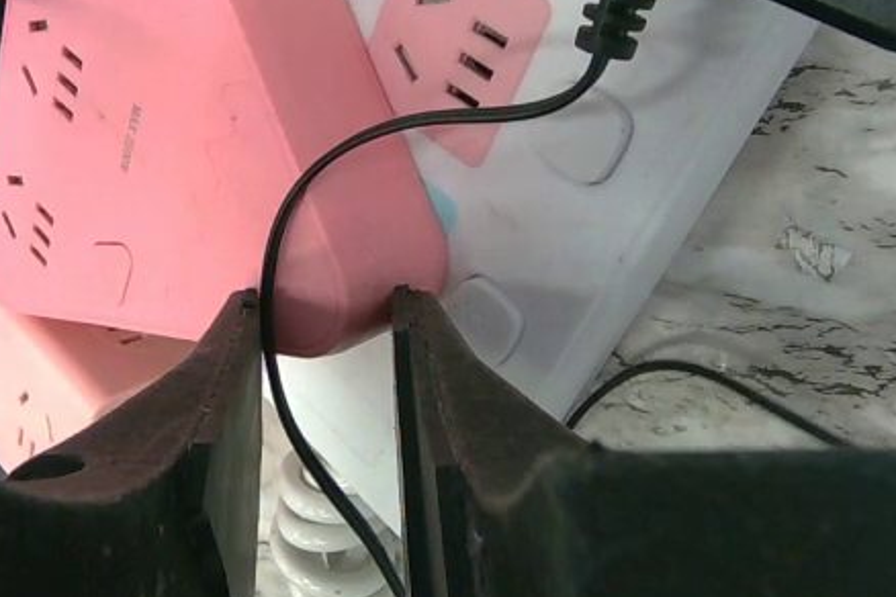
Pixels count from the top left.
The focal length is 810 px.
In this image, should the gripper shift left or right to widen the gap between itself and the power strip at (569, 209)?
a. right
b. left
b

In terms of horizontal position, is the gripper to the right of the socket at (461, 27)?
a. Yes
b. No
b

Is the power strip down or up from the socket, going by the image?
a. up
b. down
b

